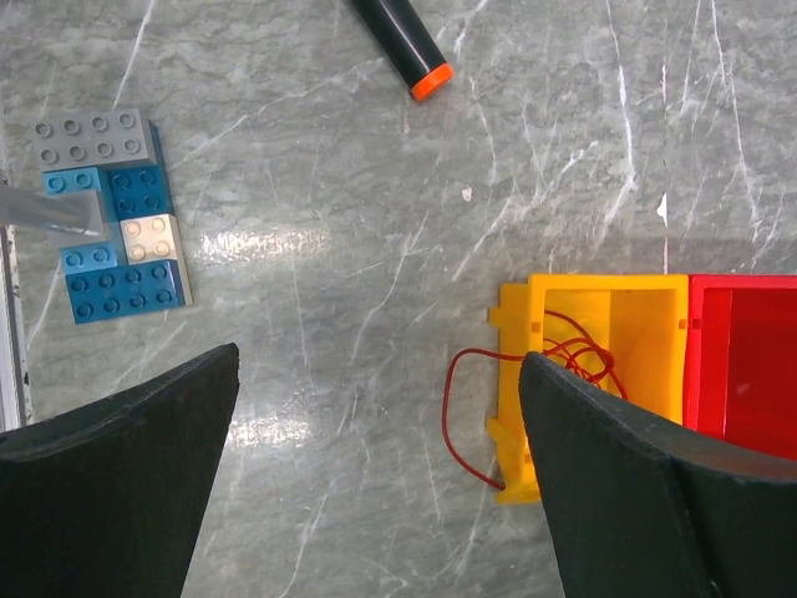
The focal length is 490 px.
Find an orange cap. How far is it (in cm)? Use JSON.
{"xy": [441, 75], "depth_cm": 34.5}
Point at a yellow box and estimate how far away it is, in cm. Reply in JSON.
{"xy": [631, 314], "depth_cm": 38.7}
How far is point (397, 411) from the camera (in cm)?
38.7
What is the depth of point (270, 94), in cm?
35.5
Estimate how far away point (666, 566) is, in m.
0.07
